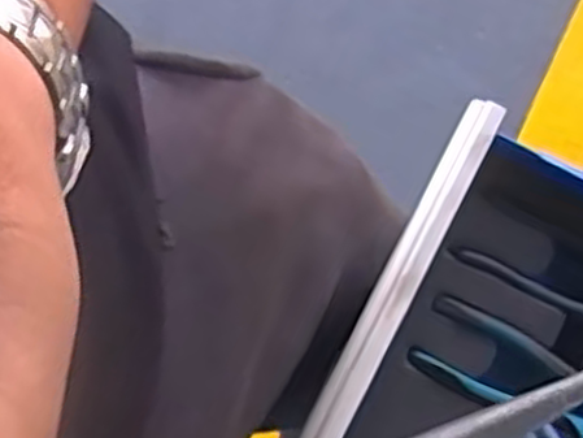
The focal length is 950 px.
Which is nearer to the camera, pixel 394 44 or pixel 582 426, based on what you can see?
pixel 582 426

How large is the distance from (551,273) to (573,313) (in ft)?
0.093

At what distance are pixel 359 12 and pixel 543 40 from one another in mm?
283

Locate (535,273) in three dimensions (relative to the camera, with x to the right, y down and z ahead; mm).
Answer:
(152, 34, 583)

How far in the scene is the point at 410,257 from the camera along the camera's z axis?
551mm

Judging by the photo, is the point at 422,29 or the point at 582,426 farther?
the point at 422,29

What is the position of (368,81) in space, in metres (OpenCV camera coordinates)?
(0.116, -0.207, 1.445)

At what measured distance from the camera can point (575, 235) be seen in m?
0.589

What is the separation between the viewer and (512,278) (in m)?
0.581

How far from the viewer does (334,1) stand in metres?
1.446

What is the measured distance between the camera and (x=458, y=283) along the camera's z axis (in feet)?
1.894

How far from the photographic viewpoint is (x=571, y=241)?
1.931 ft

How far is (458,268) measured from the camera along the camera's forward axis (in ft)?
1.901

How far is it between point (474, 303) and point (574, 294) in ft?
0.210

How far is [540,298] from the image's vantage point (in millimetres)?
577

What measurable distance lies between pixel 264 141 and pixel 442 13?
3.091 ft

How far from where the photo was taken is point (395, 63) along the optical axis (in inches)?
56.34

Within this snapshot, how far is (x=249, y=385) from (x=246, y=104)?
158 mm

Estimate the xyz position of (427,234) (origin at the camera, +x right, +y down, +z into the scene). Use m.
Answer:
(0.080, 0.009, 0.554)

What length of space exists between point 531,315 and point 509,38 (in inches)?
36.90
